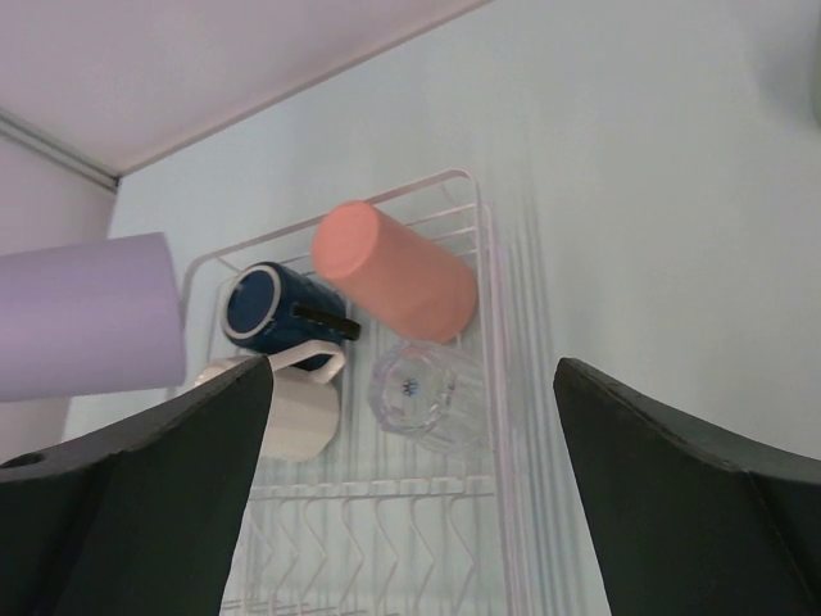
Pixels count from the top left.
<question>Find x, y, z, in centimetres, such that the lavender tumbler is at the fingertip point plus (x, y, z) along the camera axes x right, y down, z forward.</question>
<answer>(-15.2, -1.7, 8.4)</answer>
